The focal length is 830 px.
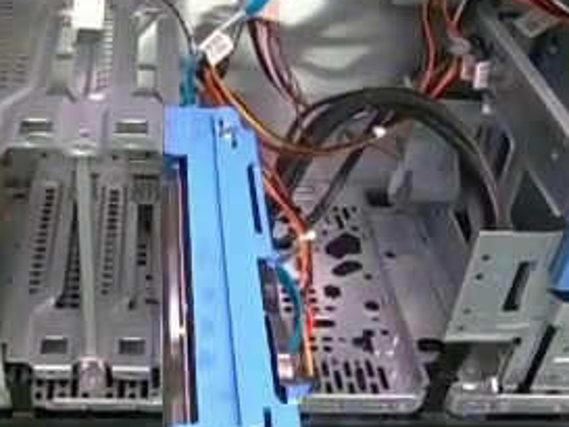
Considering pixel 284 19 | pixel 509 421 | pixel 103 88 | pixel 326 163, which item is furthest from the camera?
pixel 326 163

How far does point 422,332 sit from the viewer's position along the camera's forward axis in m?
0.426

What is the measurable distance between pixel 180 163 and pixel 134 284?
209mm

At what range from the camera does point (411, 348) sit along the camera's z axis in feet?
1.350

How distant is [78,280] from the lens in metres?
0.404

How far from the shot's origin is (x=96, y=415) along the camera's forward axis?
36.3 centimetres

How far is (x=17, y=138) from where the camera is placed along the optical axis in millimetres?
291

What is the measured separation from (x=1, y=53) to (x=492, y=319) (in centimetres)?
24.0

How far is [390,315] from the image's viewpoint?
435mm

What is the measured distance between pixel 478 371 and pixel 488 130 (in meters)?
0.115

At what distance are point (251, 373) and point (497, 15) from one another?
0.976 feet

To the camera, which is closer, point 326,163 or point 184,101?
point 184,101

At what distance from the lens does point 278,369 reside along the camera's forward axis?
16.1 cm

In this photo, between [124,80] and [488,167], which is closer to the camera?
[124,80]

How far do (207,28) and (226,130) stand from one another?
0.756 ft

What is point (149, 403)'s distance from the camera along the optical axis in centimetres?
36.2

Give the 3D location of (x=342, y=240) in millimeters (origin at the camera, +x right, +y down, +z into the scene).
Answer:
(32, 16, 482)

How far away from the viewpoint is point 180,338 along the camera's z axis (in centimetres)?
16.9

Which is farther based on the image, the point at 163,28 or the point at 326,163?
the point at 326,163

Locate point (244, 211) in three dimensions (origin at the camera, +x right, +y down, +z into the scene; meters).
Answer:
(-0.010, 0.000, 0.193)

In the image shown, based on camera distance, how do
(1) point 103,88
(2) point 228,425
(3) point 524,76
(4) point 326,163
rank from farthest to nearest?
(4) point 326,163 → (3) point 524,76 → (1) point 103,88 → (2) point 228,425

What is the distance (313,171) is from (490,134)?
122 millimetres

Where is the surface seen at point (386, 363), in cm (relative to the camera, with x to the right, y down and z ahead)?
(4.8, 7.3, 40.8)
